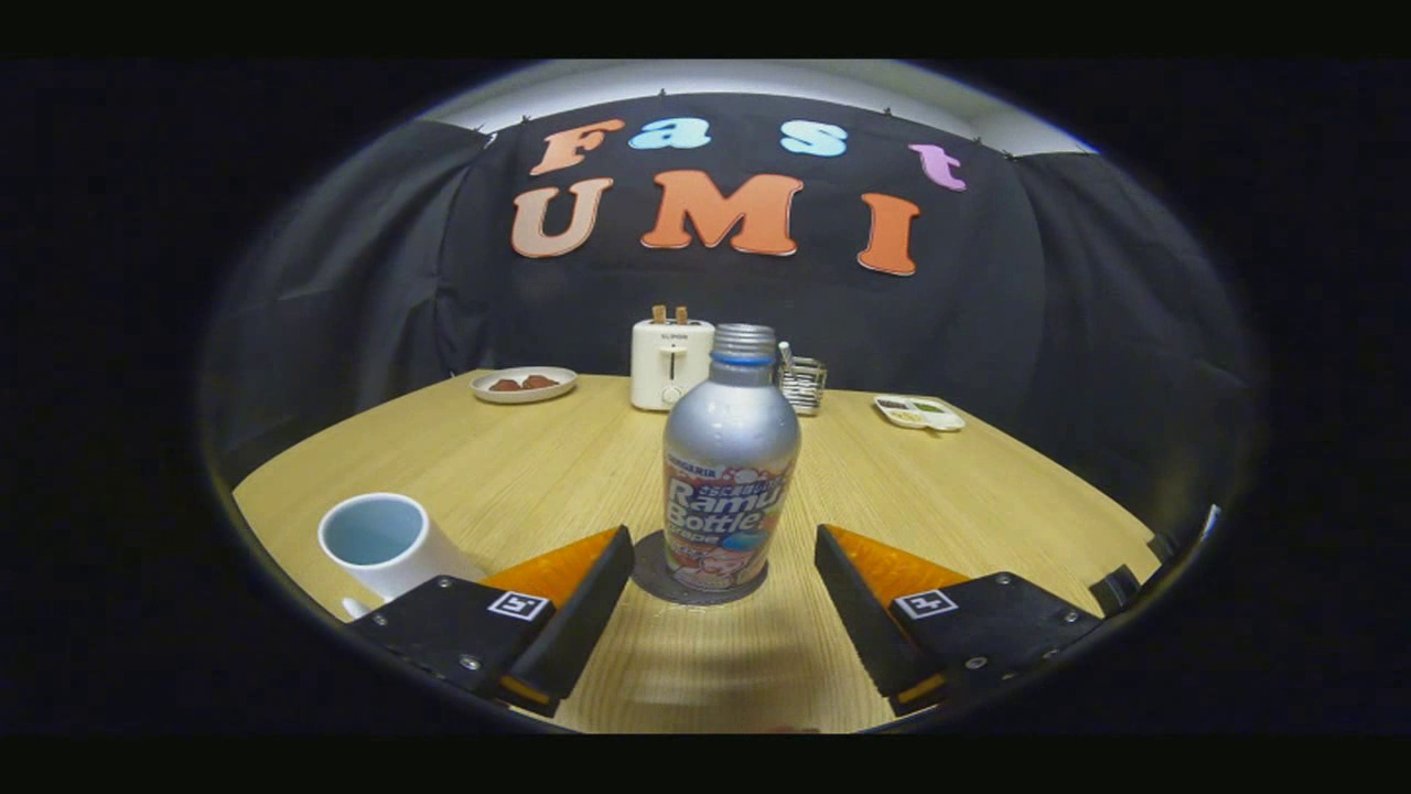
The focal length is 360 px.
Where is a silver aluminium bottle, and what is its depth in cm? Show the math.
Pixel: (732, 464)
Edges: (664, 458), (796, 460)
Size in pixels = √((796 − 664)² + (460 − 458)²) = 132 px
Real size ≈ 5.7 cm
Depth = focal length × real size / size in pixels = 360 × 5.7 / 132 = 15.5 cm
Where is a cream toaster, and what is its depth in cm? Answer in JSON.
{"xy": [669, 364], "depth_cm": 49.4}
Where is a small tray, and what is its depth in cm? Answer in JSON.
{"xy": [917, 414], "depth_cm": 53.0}
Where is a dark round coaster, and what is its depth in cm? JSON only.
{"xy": [653, 575], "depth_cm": 20.5}
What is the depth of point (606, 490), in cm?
31.7
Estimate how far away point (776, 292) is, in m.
0.69
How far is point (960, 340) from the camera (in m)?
0.69
